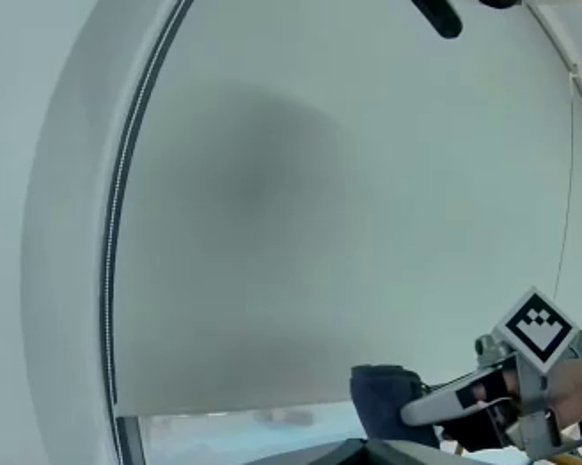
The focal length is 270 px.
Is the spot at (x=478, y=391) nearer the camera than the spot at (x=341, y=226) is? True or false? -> true
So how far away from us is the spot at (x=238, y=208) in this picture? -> 48.3 cm
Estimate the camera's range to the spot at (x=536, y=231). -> 74.9 cm
